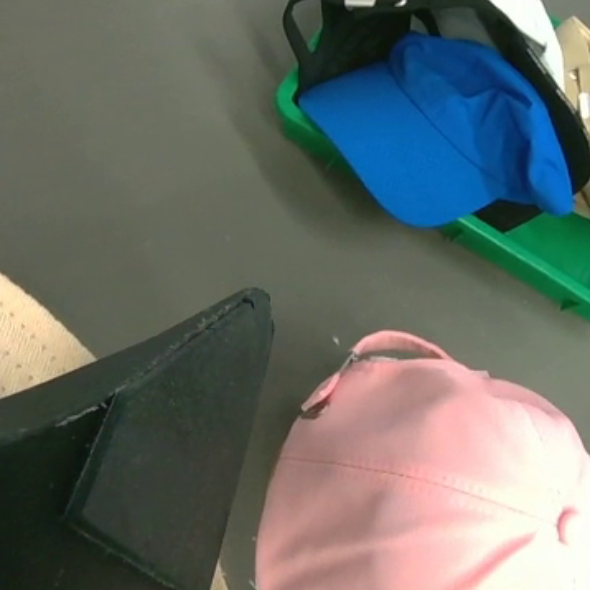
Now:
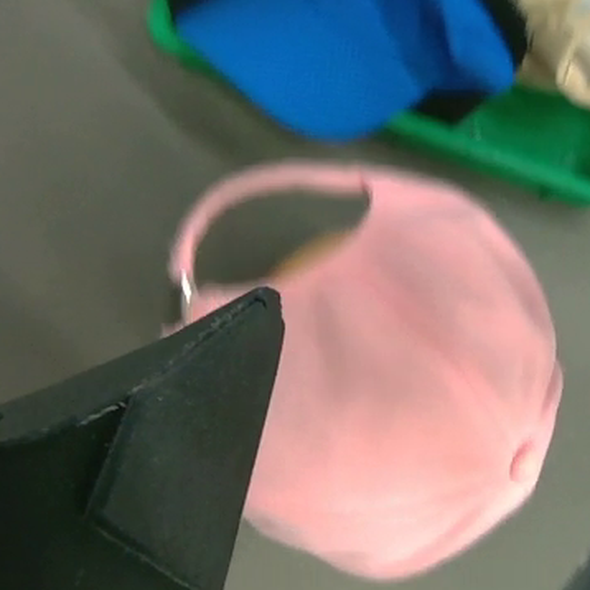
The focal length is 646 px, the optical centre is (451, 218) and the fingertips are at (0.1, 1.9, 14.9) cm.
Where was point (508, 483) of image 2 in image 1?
[556, 541]
